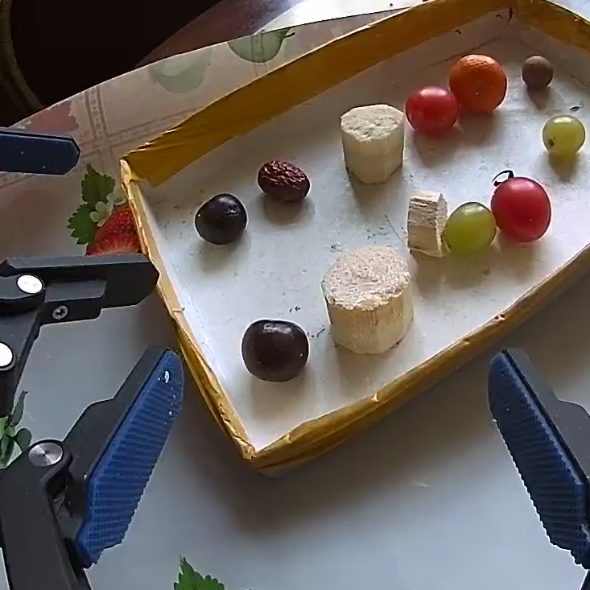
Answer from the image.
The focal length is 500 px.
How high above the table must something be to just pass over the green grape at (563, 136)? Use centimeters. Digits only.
2

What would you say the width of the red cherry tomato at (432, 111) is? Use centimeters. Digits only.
3

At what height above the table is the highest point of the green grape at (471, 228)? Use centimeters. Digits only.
2

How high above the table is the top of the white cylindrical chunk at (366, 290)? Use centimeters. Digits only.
3

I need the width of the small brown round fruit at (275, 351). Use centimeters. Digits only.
3

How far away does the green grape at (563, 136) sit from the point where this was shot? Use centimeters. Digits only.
25

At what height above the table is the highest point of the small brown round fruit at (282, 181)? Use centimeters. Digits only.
2

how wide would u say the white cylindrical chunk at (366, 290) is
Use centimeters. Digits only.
4

